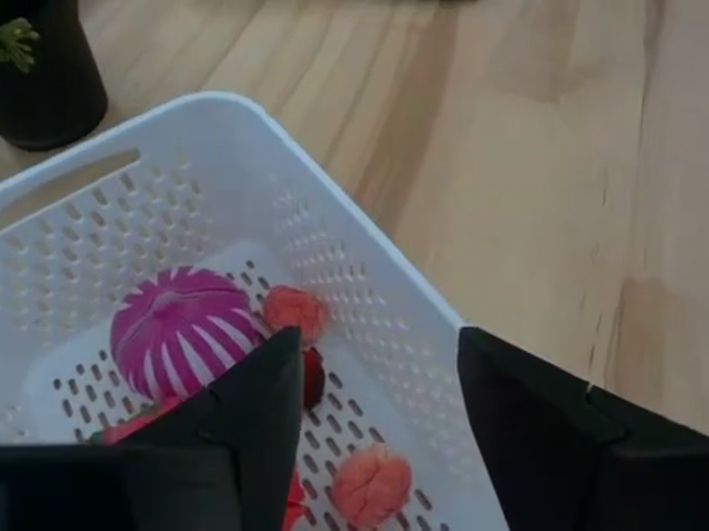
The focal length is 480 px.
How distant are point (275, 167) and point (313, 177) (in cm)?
2.7

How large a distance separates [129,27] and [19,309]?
23.1cm

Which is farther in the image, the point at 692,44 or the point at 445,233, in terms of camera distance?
the point at 692,44

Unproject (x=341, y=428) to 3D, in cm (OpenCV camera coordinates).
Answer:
(-0.5, 6.7, 19.4)

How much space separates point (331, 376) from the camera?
204 mm

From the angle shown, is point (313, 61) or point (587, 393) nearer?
point (587, 393)

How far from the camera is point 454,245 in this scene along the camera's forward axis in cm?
23.9

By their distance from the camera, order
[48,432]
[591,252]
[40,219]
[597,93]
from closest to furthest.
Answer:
[40,219], [48,432], [591,252], [597,93]

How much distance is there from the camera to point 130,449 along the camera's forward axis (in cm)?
3.5

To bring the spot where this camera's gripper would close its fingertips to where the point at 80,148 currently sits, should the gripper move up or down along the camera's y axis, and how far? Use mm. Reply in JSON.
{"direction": "up", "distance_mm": 60}

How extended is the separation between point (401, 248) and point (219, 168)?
95 mm

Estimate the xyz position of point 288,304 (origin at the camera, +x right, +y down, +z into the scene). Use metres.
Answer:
(-0.027, 0.016, 0.196)

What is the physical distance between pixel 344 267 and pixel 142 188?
8.4 centimetres

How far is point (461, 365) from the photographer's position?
0.352ft

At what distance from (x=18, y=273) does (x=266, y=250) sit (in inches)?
3.95

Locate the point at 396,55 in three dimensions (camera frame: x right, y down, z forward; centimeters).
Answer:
(2.7, -13.5, 30.9)

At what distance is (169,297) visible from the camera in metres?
0.171

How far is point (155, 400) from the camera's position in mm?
173

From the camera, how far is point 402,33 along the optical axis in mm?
319

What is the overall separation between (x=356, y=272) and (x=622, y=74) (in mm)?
247

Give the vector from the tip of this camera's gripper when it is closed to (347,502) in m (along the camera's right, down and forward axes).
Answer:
(-0.009, 0.063, 0.057)

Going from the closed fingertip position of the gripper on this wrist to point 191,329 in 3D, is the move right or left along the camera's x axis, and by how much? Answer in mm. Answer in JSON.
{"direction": "left", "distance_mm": 65}

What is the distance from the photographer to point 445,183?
0.845ft

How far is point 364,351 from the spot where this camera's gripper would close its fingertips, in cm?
9.0

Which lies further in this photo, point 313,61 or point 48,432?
point 313,61

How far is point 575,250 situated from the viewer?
0.238 metres

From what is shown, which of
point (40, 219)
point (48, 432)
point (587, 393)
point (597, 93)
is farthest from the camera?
point (597, 93)
